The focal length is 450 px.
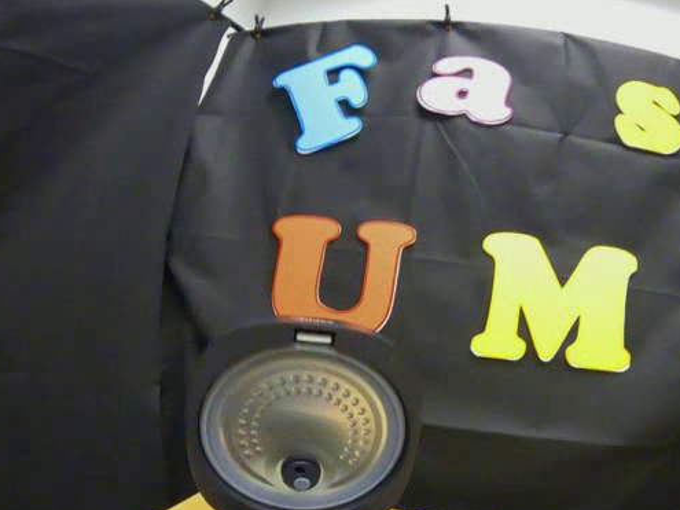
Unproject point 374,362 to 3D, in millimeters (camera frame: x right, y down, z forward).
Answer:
(28, 101, 354)

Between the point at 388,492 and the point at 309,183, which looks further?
the point at 309,183

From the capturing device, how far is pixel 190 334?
0.982 m

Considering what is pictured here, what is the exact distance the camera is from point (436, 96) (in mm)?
989

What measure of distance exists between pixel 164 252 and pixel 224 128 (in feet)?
1.239

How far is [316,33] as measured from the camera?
1090mm

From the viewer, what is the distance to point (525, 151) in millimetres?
917

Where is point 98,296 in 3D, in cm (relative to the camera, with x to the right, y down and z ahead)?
(-52.4, 7.0, 84.4)

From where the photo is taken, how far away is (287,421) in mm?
377

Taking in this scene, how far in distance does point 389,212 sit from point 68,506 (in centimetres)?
105.1

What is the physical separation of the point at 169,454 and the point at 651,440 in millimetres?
1124

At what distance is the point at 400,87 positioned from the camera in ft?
3.333

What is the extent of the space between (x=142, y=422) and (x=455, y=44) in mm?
1302

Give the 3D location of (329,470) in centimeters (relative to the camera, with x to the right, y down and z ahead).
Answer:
(-1.7, 24.0, 38.6)

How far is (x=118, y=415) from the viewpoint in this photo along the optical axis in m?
0.842

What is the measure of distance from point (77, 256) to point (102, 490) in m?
0.590

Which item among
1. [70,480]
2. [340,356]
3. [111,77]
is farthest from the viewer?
[111,77]

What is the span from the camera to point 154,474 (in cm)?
87.9

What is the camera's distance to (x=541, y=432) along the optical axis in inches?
29.66

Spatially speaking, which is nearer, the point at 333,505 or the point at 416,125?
the point at 333,505

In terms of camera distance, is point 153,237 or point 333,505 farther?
point 153,237

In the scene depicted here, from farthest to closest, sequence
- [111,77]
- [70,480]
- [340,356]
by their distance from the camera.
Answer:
1. [111,77]
2. [70,480]
3. [340,356]

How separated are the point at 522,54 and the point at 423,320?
2.679ft
